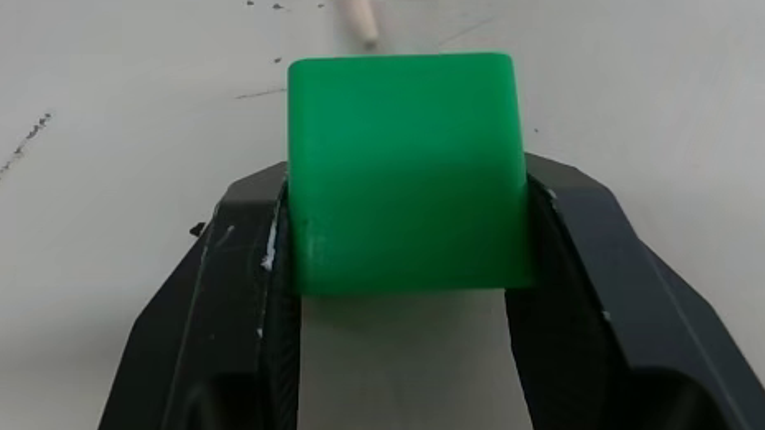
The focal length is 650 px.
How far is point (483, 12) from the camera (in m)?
0.113
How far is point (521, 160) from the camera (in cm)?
7.9
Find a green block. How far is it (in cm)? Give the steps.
Position in the image: (409, 172)
Edges: (402, 54), (413, 291)
Span in pixels = sqrt((413 - 402)^2 + (291 - 54)^2) = 237 px
Physical span: about 3.0 cm
Distance = focal length * physical span / span in pixels = 650 * 3.0 / 237 = 8.2 cm
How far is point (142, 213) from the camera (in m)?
0.100
